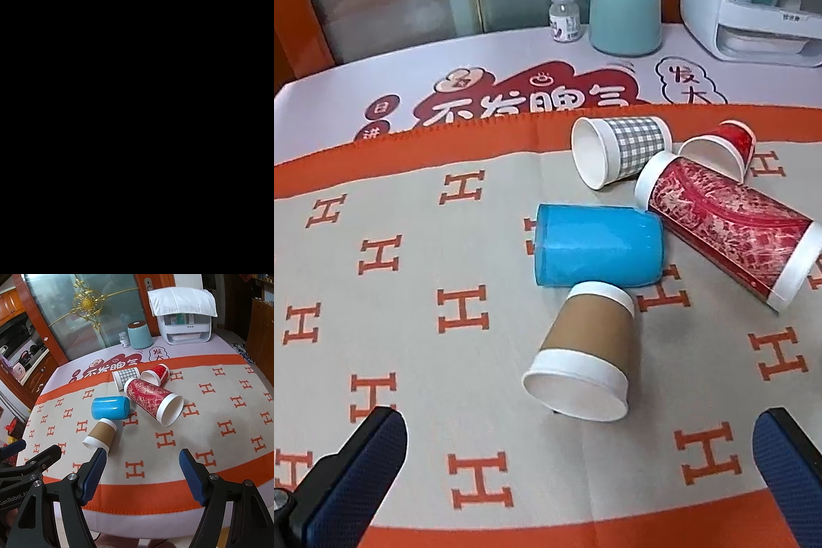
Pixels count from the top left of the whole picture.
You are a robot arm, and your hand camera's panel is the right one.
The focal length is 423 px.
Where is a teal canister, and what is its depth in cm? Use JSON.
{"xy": [625, 9], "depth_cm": 53.5}
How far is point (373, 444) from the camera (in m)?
0.10
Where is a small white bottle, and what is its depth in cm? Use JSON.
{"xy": [563, 15], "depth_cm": 60.3}
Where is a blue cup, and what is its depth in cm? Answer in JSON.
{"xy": [598, 254], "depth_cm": 34.8}
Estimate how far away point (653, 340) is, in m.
0.37
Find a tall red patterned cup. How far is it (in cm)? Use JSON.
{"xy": [736, 231], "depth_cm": 33.9}
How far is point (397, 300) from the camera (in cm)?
39.3
